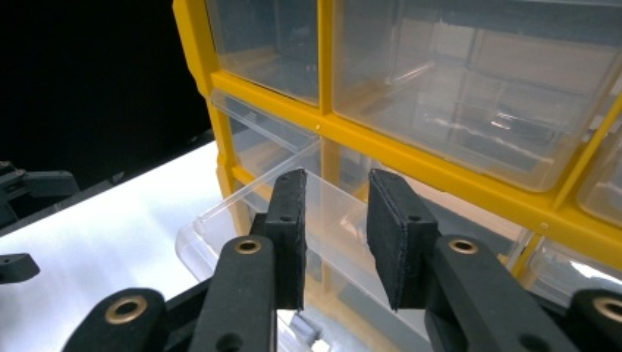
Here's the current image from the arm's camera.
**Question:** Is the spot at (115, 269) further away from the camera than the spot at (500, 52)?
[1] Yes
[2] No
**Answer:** [1] Yes

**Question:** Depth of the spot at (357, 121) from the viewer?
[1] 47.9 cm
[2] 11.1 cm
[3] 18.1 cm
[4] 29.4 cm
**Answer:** [3] 18.1 cm

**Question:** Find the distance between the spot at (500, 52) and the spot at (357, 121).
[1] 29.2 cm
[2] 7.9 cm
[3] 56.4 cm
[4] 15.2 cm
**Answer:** [2] 7.9 cm

